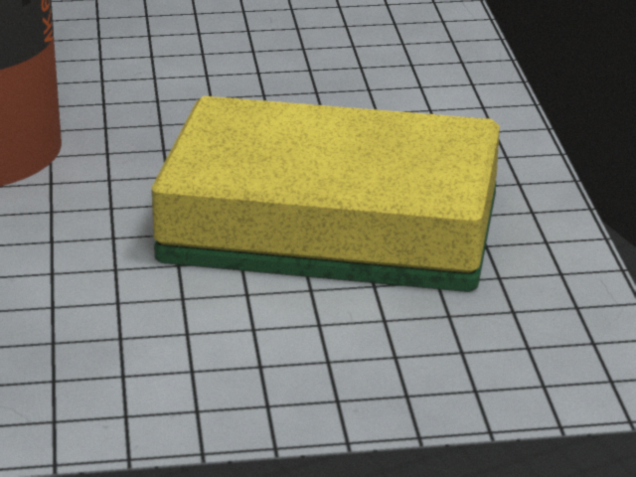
Prompt: Between the spot at column 271, row 417 and the spot at column 102, row 12, what's closest to the camera? Answer in a sentence.
Response: Comparing how far the spot at column 271, row 417 and the spot at column 102, row 12 are from the camera, the nearer is the spot at column 271, row 417.

Prompt: Find the distance between the spot at column 419, row 133 and the camera. Answer in a sentence.
Response: From the viewpoint of this photo, the spot at column 419, row 133 is 56 cm away.

Prompt: Judging from the image, how far is the sponge at column 328, row 193 from the spot at column 78, row 110? Answer in a sentence.
Response: The segment joining the sponge at column 328, row 193 and the spot at column 78, row 110 has a length of 14 cm.

Prompt: Which lies at the greater depth: the sponge at column 328, row 193 or the spot at column 296, row 92? Answer in a sentence.
Response: Measured from the camera, the farther of the sponge at column 328, row 193 and the spot at column 296, row 92 is the spot at column 296, row 92.

